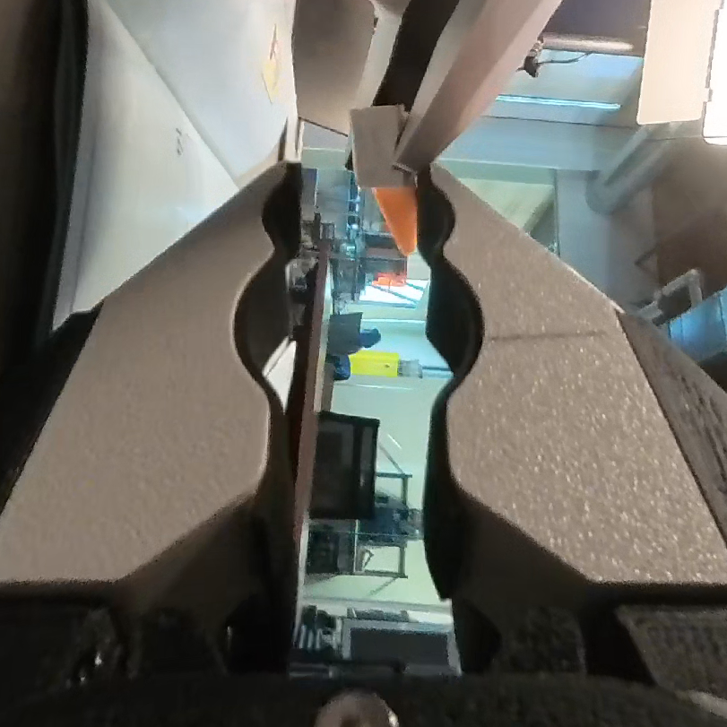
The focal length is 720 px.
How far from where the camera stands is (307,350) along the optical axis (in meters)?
2.51

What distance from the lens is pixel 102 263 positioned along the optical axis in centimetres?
12.4

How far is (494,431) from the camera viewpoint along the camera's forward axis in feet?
0.26

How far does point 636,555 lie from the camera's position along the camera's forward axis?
0.229 ft

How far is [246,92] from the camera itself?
0.672ft

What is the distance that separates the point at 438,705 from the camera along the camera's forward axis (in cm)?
5.7
